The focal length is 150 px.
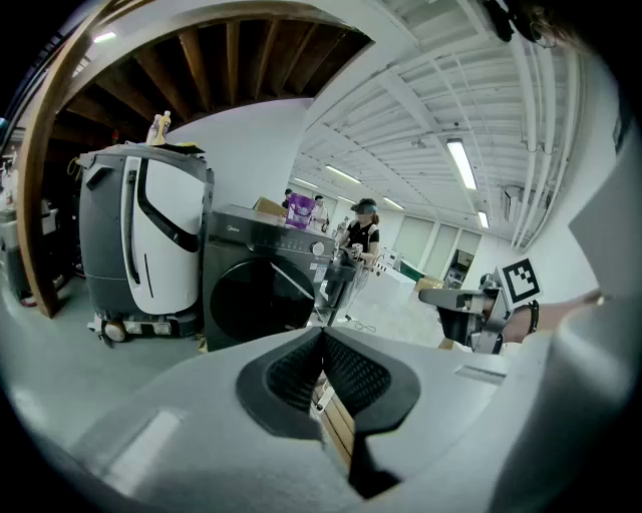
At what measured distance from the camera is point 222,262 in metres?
0.56

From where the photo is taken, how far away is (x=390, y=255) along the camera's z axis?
229.00 inches

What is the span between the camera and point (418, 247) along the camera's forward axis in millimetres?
5662

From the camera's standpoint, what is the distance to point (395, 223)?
20.261ft

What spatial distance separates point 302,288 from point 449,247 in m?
6.40

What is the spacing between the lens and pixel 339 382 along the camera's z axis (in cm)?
8.5

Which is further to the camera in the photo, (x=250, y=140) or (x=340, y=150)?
(x=340, y=150)

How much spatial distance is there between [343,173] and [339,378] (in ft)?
15.28

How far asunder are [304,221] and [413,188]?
4265mm

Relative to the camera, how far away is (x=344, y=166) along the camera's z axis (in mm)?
4002

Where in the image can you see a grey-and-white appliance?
(140, 249)

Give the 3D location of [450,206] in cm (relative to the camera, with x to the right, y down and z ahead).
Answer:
(384.1, -145.9, 360.5)

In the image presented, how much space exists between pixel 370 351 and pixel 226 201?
6.581ft

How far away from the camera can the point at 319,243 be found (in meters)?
0.71

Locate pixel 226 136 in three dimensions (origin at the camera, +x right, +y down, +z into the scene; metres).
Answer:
(-1.081, -1.352, 1.286)

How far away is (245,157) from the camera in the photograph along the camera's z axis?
1505 millimetres

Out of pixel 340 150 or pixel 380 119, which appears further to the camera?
pixel 340 150

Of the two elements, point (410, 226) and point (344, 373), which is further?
point (410, 226)

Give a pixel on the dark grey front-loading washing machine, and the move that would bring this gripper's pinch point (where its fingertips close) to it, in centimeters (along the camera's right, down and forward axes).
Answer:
(263,290), offset (-26.2, 9.7, 51.9)
